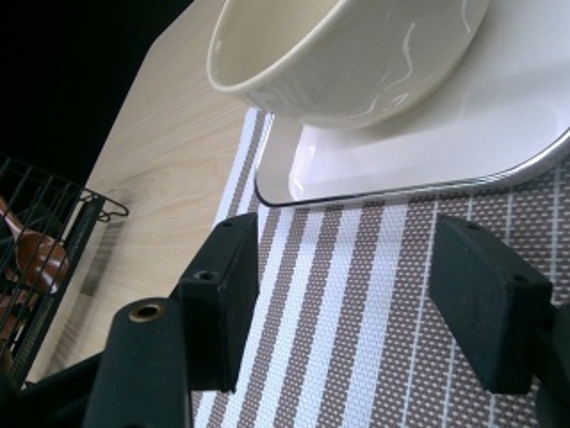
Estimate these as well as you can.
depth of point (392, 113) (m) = 0.146
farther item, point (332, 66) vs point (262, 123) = point (262, 123)
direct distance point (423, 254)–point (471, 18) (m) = 0.081
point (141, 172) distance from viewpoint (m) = 0.445
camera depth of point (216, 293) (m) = 0.071
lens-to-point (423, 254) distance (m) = 0.133
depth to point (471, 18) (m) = 0.125
